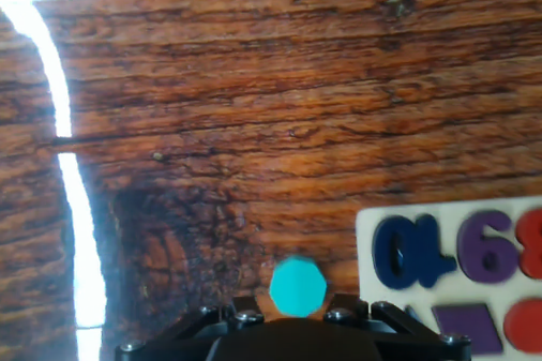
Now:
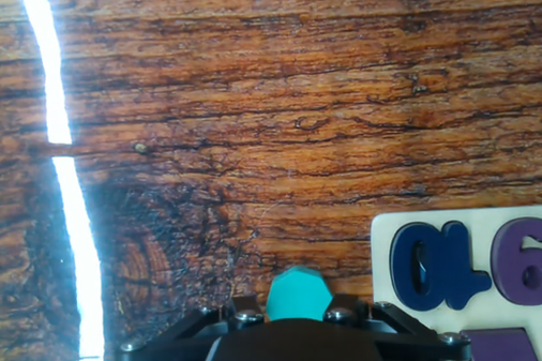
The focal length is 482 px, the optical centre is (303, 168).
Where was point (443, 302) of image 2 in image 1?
[417, 282]
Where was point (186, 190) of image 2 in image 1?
[198, 191]
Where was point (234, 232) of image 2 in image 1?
[239, 227]
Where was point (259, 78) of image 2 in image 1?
[258, 94]
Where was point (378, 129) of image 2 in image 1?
[361, 135]
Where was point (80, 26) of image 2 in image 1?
[101, 51]
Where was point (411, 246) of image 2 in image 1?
[390, 236]
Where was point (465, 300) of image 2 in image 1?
[434, 280]
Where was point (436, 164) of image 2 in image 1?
[411, 165]
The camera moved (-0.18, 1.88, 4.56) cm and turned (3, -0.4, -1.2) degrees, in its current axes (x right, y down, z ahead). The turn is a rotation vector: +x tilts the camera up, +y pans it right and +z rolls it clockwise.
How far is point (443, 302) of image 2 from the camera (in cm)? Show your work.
In image 1: (417, 282)
Lens distortion: small
Without the rotation = (417, 282) rotated by (-3, 0.4, 1.2) degrees = (419, 312)
Parallax in x = 419 - 443 = -24 px
Pixels from centre = 419 - 303 = 116 px
Depth = (focal length * move right - pixels from centre * move ahead) / parallax = (482 * (-0.18) - 116 * 4.56) / (-24) = (-86.76 - 528.96) / (-24) = -615.72 / (-24) = 25.7 cm
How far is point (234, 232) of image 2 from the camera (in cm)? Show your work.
In image 1: (239, 227)
Lens distortion: small
Without the rotation = (239, 227) rotated by (-3, 0.4, 1.2) degrees = (240, 251)
Parallax in y = 251 - 232 = 19 px
Pixels from centre = 251 - 168 = 83 px
Depth = (focal length * move down - pixels from centre * move ahead) / parallax = (482 * 1.88 - 83 * 4.56) / 19 = (906.16 - 378.48) / 19 = 527.68 / 19 = 27.8 cm
